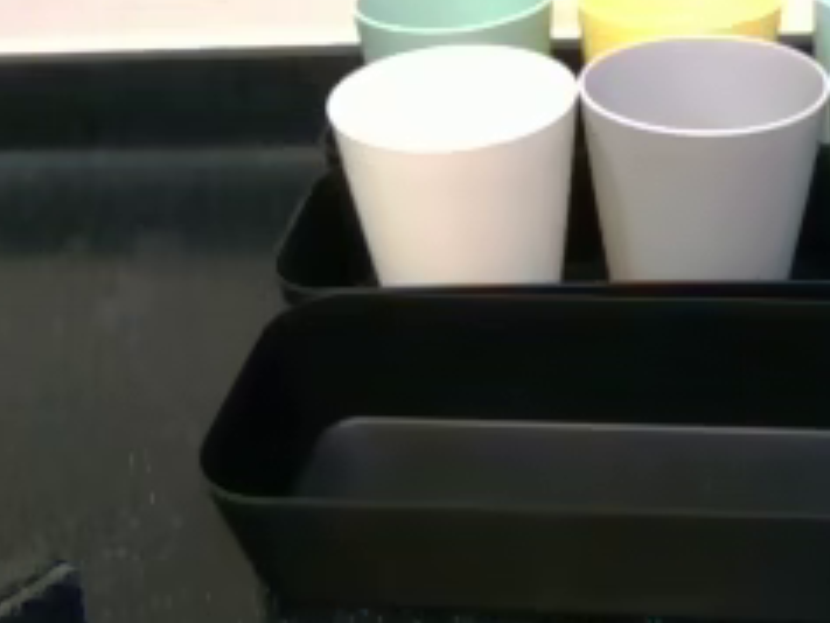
Would the white cup at 457,113 go between two walls 8.9 cm apart?
A) Yes
B) No
A) Yes
Estimate the real-world distance between the white cup at 457,113 and the yellow cup at 656,1.
A) 21.1 cm
B) 10.2 cm
B) 10.2 cm
which is nearer, the yellow cup at 656,1 or the white cup at 457,113
A) the yellow cup
B) the white cup
B) the white cup
